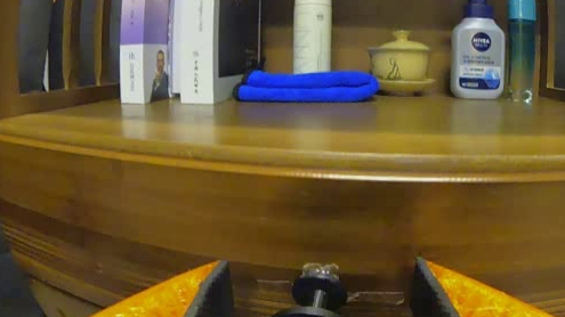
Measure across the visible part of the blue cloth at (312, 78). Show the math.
Real size: about 12.4 cm
Edges: (246, 77), (376, 80)
Size in pixels = sqrt((376 - 246)^2 + (80 - 77)^2) = 130 px
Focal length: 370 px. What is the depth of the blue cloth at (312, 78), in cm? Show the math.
Distance = focal length * real size / size in pixels = 370 * 12.4 / 130 = 35.3 cm
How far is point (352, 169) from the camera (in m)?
0.17
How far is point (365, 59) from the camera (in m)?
0.50
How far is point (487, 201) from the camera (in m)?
0.15
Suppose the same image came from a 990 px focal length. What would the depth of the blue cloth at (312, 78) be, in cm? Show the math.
Distance = focal length * real size / size in pixels = 990 * 12.4 / 130 = 94.4 cm
